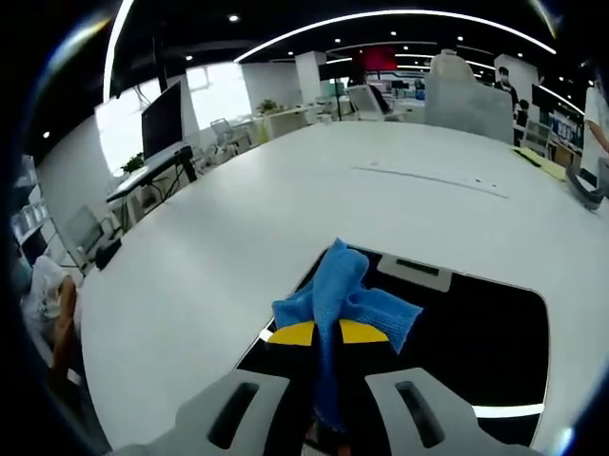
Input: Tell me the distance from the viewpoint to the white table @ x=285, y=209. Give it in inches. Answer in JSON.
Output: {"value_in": 10.7}
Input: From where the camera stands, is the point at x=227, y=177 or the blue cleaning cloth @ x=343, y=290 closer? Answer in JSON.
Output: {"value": "blue cleaning cloth @ x=343, y=290"}
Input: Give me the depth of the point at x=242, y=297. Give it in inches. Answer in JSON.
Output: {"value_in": 6.5}
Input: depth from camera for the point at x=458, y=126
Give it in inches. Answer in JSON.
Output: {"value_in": 25.1}
